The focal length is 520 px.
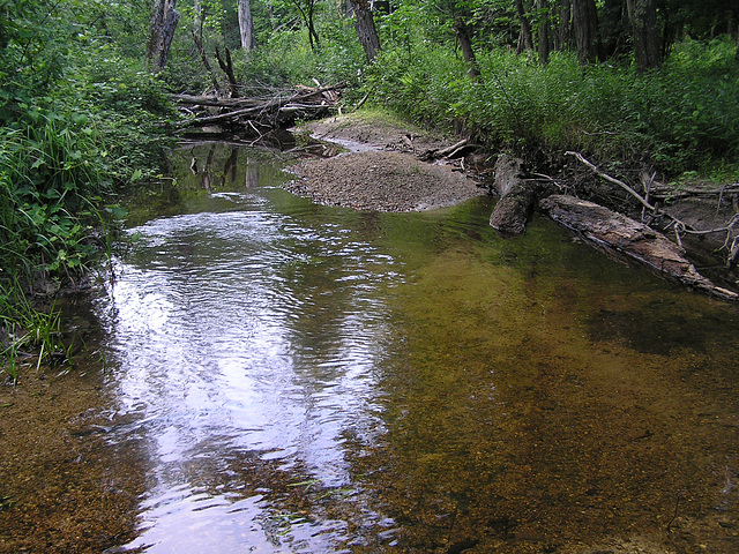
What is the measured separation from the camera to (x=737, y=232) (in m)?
5.94

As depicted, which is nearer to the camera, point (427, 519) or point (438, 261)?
point (427, 519)

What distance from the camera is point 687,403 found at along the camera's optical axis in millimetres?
3309

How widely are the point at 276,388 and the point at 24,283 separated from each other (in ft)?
8.70

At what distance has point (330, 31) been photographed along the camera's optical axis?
21.7 metres

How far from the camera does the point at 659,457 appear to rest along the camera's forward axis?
2816mm

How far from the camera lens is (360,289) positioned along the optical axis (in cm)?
527

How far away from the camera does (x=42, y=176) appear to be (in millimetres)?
4582

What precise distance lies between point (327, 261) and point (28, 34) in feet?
11.3

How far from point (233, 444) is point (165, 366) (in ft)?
3.77

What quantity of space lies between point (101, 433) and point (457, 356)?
7.98 ft

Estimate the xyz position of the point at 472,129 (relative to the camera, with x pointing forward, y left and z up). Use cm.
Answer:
(1121, -223, 317)

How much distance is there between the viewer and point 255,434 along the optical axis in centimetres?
309

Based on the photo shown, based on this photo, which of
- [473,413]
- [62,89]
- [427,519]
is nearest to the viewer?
[427,519]

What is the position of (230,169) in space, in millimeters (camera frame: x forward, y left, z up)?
(11859, 3171, 2460)

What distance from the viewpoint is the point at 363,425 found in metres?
3.16

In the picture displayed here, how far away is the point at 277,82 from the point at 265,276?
15867mm

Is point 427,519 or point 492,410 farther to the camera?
point 492,410

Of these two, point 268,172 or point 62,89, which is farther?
point 268,172

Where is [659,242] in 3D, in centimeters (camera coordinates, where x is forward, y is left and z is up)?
(573, -320, 37)

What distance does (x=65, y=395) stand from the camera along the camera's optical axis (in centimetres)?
343

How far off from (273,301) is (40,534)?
2861mm

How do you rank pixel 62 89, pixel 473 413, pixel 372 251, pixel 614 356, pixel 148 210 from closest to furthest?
pixel 473 413, pixel 614 356, pixel 62 89, pixel 372 251, pixel 148 210
